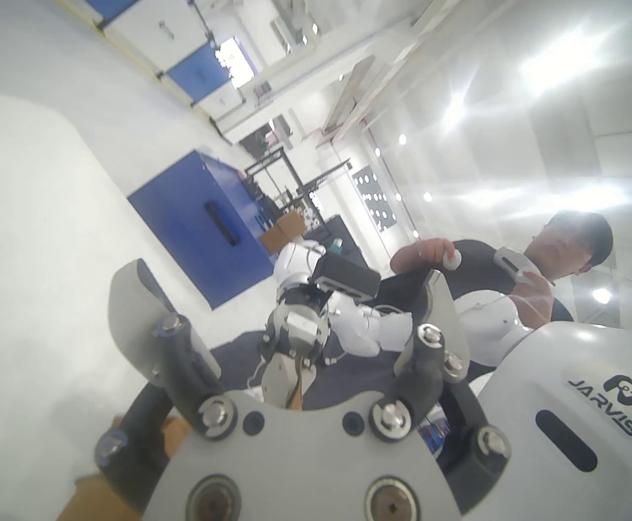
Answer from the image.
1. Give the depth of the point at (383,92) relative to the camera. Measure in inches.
It's roughly 223.2 in from the lens.
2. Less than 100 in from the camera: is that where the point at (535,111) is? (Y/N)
N
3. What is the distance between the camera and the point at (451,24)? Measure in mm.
Its depth is about 3586 mm.
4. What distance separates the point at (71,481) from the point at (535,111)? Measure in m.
The distance is about 5.213 m.
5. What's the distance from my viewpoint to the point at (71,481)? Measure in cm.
Roughly 21.1 cm.
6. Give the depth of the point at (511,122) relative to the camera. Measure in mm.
3534 mm.
